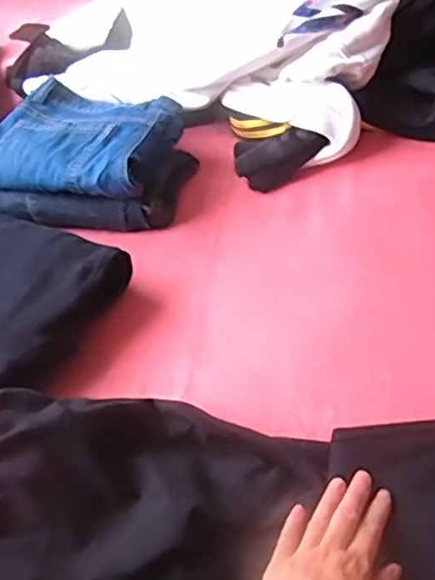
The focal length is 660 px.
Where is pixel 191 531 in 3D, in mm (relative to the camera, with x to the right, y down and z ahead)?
(-20, 189, 532)

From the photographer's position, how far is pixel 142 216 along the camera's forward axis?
0.837m

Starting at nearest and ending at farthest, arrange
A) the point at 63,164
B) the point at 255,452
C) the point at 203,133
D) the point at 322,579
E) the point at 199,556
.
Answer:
the point at 322,579
the point at 199,556
the point at 255,452
the point at 63,164
the point at 203,133

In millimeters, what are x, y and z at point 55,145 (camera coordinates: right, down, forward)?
(-208, -186, 844)

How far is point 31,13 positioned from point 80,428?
106.2 cm

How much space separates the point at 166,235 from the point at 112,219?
0.072m

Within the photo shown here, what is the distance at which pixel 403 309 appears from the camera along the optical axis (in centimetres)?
69.3

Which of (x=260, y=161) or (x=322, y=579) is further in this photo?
(x=260, y=161)

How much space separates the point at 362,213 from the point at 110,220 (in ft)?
1.057

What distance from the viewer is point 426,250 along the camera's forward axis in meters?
0.757

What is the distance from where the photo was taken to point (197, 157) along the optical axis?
95.0cm

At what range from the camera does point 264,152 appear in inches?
34.88

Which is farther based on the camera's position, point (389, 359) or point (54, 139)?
point (54, 139)

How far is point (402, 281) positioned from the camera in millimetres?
724

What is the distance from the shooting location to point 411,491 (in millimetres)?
546

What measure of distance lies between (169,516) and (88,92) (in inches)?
25.84

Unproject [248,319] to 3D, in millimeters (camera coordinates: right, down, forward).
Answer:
(34, 32, 725)

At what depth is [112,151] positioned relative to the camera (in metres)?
0.783

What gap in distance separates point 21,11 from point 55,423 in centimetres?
107.4

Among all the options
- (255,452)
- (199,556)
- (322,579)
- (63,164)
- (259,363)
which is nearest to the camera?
(322,579)

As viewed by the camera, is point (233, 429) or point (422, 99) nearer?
point (233, 429)

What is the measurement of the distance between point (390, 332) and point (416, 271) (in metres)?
0.096

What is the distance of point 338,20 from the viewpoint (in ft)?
2.861
